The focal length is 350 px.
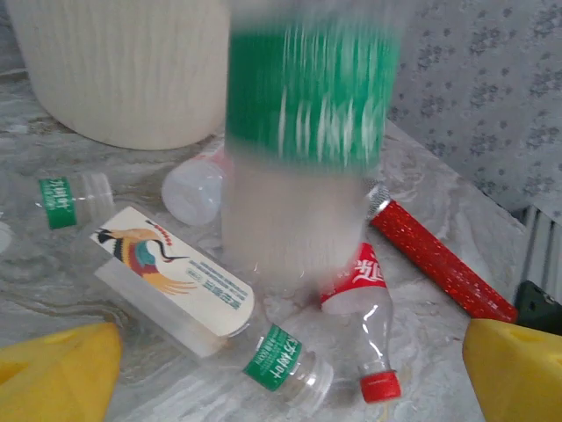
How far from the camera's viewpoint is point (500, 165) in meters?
0.618

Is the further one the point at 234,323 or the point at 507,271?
the point at 507,271

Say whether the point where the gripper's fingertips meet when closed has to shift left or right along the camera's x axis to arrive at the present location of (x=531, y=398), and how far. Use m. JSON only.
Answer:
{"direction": "right", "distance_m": 0.048}

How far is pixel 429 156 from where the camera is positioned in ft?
1.941

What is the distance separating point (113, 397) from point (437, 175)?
52.7cm

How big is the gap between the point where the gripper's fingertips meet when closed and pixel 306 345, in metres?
0.228

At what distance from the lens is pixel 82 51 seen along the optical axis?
28.3 centimetres

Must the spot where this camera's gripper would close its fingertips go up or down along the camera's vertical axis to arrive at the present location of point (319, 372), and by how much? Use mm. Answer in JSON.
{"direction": "down", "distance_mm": 81}

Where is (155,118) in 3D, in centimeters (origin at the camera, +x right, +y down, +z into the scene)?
(-13.1, -9.5, 34.8)

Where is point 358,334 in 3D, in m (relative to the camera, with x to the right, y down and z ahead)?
(0.063, 0.106, 0.297)

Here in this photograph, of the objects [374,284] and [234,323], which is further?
[374,284]

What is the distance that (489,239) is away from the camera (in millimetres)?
503

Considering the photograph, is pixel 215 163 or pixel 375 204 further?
pixel 375 204

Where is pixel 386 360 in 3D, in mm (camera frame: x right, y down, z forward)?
(82, 121, 278)

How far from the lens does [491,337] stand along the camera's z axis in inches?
3.16

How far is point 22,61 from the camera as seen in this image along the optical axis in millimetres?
388

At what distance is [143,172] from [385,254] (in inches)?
11.20

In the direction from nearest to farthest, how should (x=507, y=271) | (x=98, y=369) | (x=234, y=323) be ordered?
(x=98, y=369) < (x=234, y=323) < (x=507, y=271)

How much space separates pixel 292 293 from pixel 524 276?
0.364 metres

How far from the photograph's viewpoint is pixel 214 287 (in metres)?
0.239

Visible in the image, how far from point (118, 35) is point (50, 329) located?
0.229 m

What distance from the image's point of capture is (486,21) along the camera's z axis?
0.534 m

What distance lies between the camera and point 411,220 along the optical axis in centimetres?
39.8

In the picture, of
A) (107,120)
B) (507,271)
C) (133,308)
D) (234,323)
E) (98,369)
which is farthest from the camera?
(507,271)

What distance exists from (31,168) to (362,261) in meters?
0.313

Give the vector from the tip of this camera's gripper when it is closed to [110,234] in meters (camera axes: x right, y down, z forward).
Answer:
(-0.120, -0.020, 0.140)

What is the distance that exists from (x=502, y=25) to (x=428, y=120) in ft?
0.601
